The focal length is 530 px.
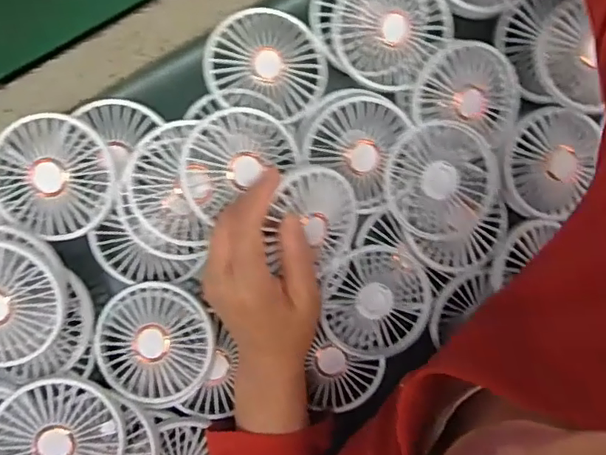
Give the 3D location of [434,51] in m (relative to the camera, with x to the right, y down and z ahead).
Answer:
(0.100, -0.134, 0.403)

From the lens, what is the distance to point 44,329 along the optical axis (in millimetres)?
383

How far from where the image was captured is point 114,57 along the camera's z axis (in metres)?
0.411

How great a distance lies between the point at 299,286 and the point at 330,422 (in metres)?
0.134

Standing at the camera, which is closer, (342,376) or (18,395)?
(18,395)

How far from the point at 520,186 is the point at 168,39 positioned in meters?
0.299

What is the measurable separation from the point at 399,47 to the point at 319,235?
0.508 ft

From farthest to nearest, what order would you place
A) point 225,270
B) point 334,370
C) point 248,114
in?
point 334,370 > point 248,114 > point 225,270

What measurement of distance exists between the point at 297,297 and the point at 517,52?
263 millimetres

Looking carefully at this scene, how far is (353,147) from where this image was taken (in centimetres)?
39.9

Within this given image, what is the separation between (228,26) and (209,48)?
22 mm

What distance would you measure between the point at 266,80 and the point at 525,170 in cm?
21.7

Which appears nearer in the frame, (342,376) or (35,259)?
(35,259)

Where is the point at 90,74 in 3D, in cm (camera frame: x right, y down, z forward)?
(-16.2, -11.7, 41.2)

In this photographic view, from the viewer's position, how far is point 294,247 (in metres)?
0.353

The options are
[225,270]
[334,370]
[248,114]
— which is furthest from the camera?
[334,370]

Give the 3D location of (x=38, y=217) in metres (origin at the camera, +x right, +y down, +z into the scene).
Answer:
(-0.190, -0.007, 0.390)

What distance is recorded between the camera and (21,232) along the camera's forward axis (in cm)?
38.4

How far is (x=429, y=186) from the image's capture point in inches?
15.89

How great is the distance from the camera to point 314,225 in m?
0.378

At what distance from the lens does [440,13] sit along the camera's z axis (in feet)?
1.321

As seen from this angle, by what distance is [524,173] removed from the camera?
422mm
